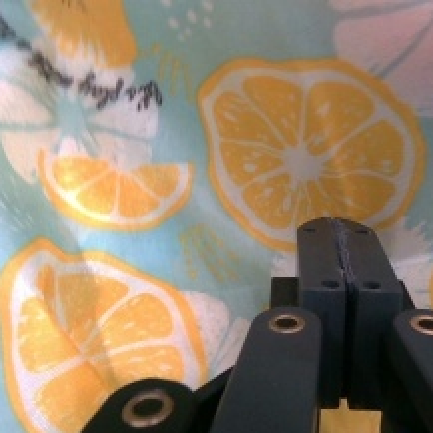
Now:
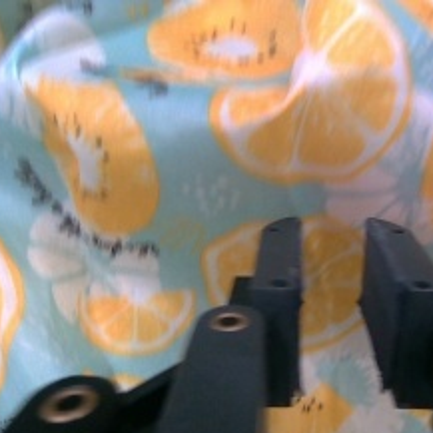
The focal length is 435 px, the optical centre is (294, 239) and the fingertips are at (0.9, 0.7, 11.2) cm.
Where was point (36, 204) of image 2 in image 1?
out of view
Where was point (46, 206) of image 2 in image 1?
[9, 42]
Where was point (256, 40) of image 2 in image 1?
out of view
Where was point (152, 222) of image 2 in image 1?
[136, 61]
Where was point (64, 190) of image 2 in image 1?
[33, 26]
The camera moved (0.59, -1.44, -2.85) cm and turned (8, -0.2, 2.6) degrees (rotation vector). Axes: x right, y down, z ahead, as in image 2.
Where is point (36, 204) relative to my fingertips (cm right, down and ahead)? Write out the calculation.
Match in image 1: out of view, so can't triangulate
Depth ≈ 12.3 cm
Right of the camera = (x − centre x) × depth ÷ focal length = (36 − 294) × 12.3 ÷ 435 = -7.3 cm
Down from the camera = (y − centre y) × depth ÷ focal length = (204 − 239) × 12.3 ÷ 435 = -1.0 cm
From the fingertips = (right, down, depth) − fingertips = (-7.3, -1.0, 12.3) − (0.9, 0.7, 11.2) = (-8.2, -1.7, 1.1) cm
Between the fingers? no
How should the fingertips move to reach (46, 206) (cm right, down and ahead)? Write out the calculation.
Match in image 1: (9, 42)
Lens distortion: small
With the camera's turn undone = (9, 42) rotated by (-8, 0.2, -2.6) degrees = (18, 124)
Parallax in y = 124 − 206 = -82 px
Pixels from centre = 124 − 239 = -115 px
Depth = (focal length × move down − pixels from centre × move ahead) ÷ parallax = (435 × (-1.44) − (-115) × (-2.85)) ÷ (-82) = (-626.4 − 327.75) ÷ (-82) = -954.15 ÷ (-82) = 11.6 cm
Right of the camera = (x − centre x) × depth ÷ focal length = (46 − 294) × 11.6 ÷ 435 = -6.6 cm
Down from the camera = (y − centre y) × depth ÷ focal length = (206 − 239) × 11.6 ÷ 435 = -0.9 cm
From the fingertips = (right, down, depth) − fingertips = (-6.6, -0.9, 11.6) − (0.9, 0.7, 11.2) = (-7.5, -1.6, 0.4) cm
Between the fingers? no
